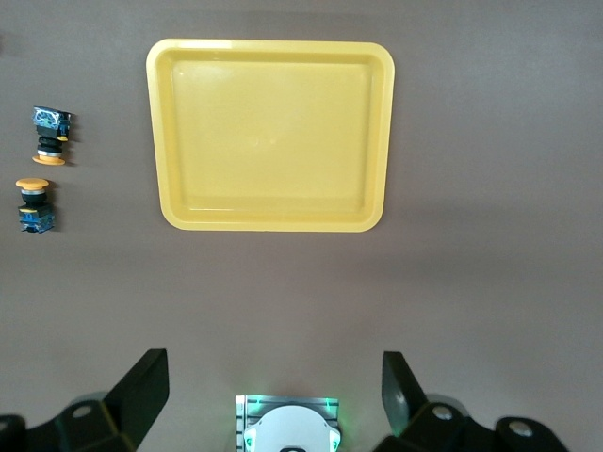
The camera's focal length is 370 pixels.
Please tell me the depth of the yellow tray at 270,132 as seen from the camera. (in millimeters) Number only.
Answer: 540
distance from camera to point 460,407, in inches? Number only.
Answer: 27.8
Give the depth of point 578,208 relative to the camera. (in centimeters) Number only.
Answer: 58.0
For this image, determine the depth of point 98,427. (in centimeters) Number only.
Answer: 9.9
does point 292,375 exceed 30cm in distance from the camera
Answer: yes
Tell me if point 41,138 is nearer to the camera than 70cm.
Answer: yes
